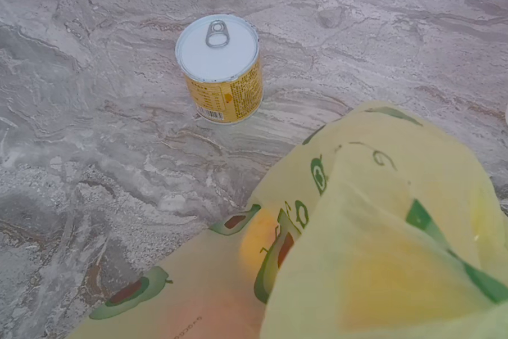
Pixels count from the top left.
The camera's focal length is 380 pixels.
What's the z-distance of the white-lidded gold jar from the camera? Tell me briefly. Around 32.8cm.
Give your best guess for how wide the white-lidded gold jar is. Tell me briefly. Close to 6.9cm.
